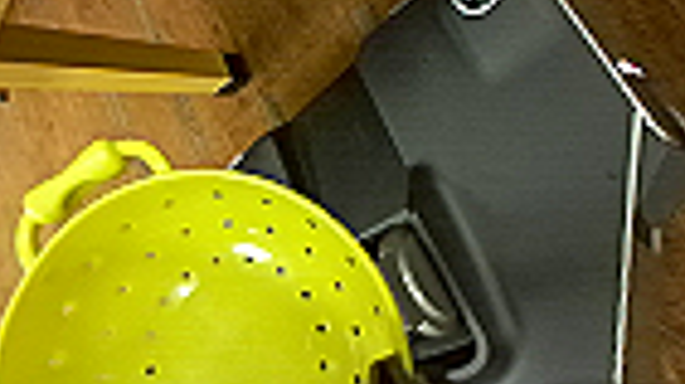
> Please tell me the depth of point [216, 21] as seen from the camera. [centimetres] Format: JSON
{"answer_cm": 110.0}
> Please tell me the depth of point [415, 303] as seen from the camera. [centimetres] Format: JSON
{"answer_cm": 45.8}
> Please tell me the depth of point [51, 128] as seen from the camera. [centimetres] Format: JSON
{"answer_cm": 169.1}
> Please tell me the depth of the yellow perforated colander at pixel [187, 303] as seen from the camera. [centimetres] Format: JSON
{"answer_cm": 14.6}
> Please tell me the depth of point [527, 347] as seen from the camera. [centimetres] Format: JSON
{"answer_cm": 45.2}
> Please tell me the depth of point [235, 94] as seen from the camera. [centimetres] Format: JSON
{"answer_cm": 109.6}
